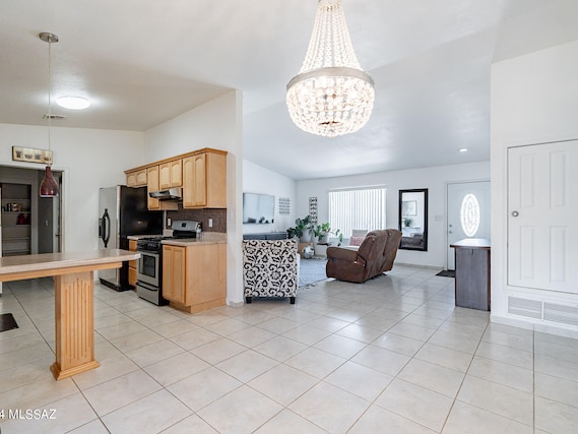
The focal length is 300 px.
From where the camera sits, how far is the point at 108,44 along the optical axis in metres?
2.82

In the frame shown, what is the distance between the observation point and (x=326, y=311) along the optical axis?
12.7 feet

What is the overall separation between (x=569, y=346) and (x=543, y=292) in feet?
1.77

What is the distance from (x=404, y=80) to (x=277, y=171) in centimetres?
558

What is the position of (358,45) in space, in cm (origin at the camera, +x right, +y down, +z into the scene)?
(70, -173, 304)

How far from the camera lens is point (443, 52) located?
3.24 metres

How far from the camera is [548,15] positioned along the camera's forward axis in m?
2.65

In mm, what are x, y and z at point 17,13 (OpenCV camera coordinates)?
(-2059, -1543, 2330)

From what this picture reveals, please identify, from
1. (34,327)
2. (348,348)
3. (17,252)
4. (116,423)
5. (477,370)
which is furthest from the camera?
(17,252)

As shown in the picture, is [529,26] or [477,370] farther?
[529,26]

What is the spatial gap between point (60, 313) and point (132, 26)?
2.38m

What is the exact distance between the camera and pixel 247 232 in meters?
8.46

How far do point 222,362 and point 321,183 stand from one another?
293 inches

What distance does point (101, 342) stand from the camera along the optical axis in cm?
294

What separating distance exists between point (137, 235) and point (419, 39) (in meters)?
4.92

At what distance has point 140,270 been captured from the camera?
450 cm

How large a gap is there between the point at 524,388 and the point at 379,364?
0.98 m

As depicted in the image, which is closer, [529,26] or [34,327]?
[529,26]

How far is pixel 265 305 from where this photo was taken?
13.5ft

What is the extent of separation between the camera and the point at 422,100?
436 centimetres

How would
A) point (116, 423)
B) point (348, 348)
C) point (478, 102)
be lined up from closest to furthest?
1. point (116, 423)
2. point (348, 348)
3. point (478, 102)

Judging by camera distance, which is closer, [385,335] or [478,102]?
[385,335]

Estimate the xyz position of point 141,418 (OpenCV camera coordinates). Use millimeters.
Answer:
(-880, 1203, 1824)
